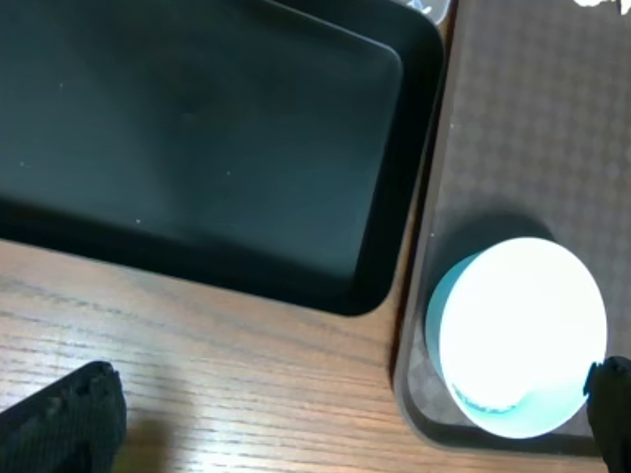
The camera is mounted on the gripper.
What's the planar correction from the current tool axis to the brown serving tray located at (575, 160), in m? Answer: The gripper should go 0.167 m to the right and 0.077 m down.
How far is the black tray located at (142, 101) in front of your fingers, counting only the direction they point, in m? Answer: Around 0.227 m to go.
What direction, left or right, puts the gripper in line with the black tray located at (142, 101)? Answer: Left.
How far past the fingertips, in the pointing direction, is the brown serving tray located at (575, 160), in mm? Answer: About 300 mm along the axis.
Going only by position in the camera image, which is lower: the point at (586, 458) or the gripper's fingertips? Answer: In the camera image, the point at (586, 458) appears lower than the gripper's fingertips.
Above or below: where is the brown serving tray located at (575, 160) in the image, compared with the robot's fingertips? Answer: The brown serving tray located at (575, 160) appears above the robot's fingertips in the image.
